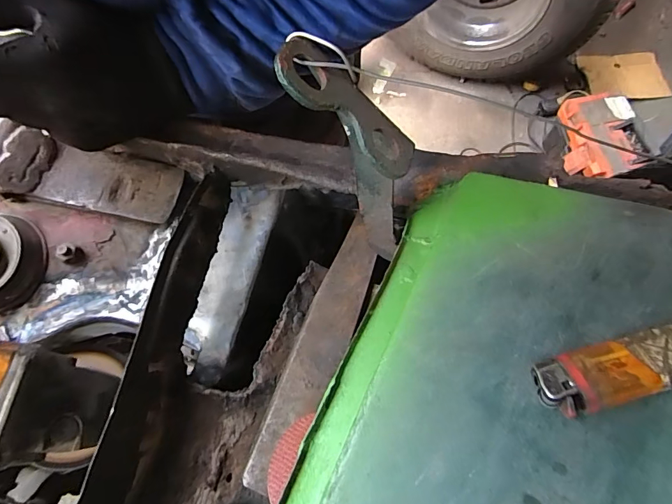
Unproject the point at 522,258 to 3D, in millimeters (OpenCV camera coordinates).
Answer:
(95, 3, 211)

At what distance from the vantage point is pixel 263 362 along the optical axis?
0.327 metres

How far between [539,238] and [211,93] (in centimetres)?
24.8

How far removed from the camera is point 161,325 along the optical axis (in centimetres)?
27.3

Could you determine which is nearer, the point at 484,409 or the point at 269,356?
the point at 484,409

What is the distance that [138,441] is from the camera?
25.8cm

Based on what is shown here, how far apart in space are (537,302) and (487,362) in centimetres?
4.0

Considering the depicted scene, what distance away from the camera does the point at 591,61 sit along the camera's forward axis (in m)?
1.459

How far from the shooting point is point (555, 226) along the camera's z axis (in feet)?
0.714

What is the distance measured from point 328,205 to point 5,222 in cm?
27.1

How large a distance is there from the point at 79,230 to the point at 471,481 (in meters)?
0.320

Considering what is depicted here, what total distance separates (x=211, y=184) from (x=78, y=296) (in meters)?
0.132

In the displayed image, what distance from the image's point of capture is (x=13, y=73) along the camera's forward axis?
226mm

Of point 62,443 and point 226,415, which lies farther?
point 226,415

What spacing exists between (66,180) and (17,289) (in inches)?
3.48

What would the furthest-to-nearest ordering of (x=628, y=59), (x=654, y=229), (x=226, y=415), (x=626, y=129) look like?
(x=628, y=59)
(x=626, y=129)
(x=226, y=415)
(x=654, y=229)

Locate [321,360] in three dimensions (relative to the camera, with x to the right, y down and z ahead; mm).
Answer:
(-11, 85, 328)

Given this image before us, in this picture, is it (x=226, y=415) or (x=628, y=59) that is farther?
(x=628, y=59)

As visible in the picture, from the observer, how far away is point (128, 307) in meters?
0.320

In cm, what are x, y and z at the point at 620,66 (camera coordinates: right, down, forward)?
(100.6, -65.9, 142.5)

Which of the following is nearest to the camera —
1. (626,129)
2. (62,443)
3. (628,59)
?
(62,443)

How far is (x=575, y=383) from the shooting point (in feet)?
0.562

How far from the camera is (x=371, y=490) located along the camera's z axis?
0.174 m
